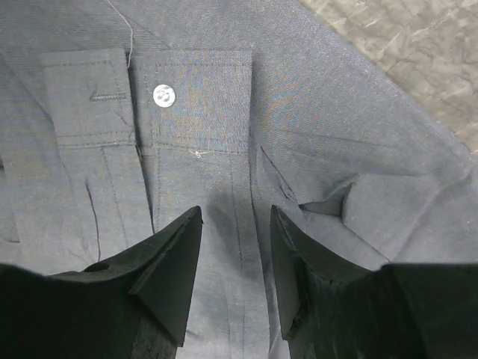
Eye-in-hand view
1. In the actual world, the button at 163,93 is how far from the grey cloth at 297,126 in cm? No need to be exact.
8 cm
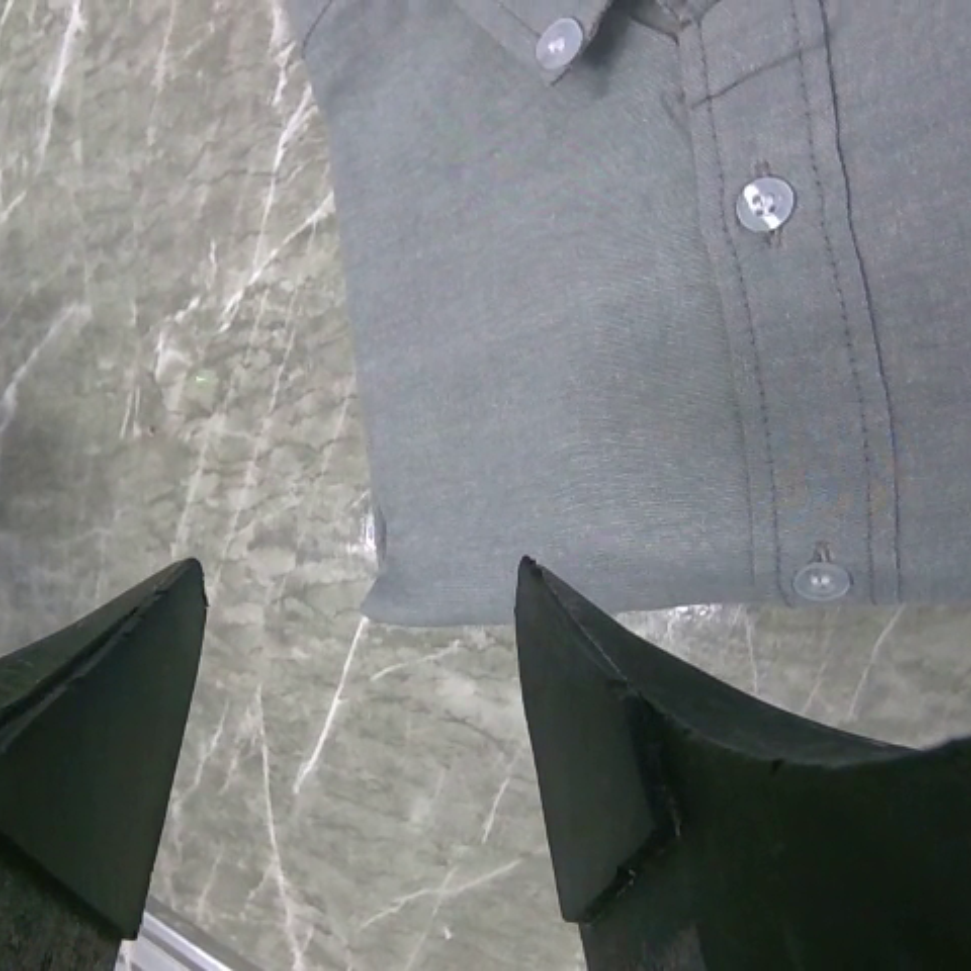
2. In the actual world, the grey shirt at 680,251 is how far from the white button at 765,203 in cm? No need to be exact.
2 cm
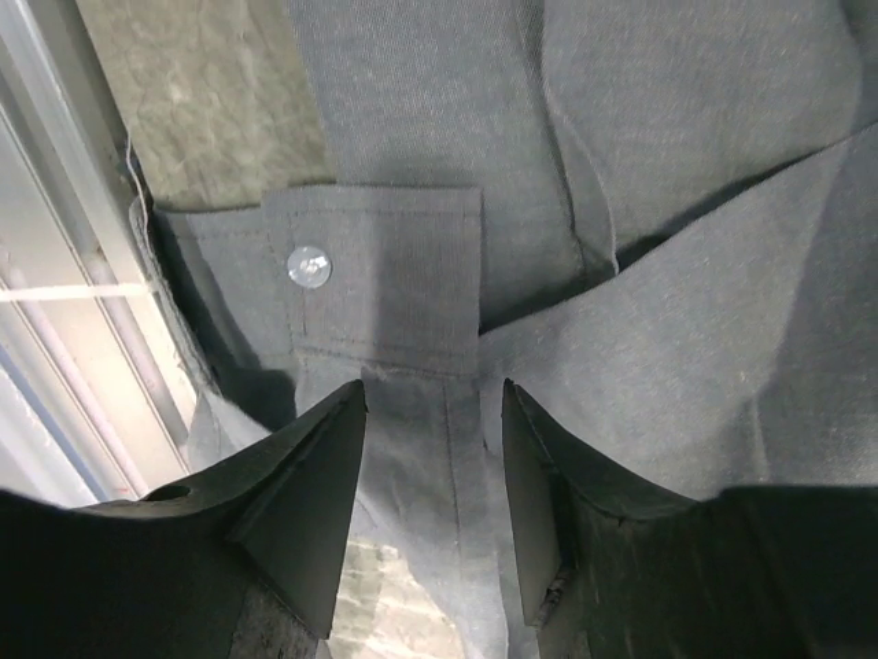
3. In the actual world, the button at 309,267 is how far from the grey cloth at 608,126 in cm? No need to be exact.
9 cm
